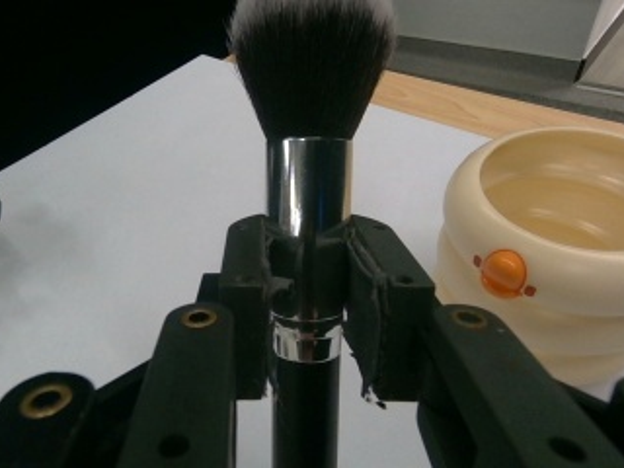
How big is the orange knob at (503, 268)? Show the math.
True size: about 1.9 cm
Edge pixels: (503, 250), (503, 295)
Size in pixels = 295 - 250 = 45 px
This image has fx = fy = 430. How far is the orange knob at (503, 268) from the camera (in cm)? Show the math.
Depth = focal length * true size / size in pixels = 430 * 1.9 / 45 = 18.2 cm
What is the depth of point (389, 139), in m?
0.387
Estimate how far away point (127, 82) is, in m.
1.136
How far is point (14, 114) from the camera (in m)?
0.953
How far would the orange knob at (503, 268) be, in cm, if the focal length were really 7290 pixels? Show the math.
Depth = focal length * true size / size in pixels = 7290 * 1.9 / 45 = 307.8 cm
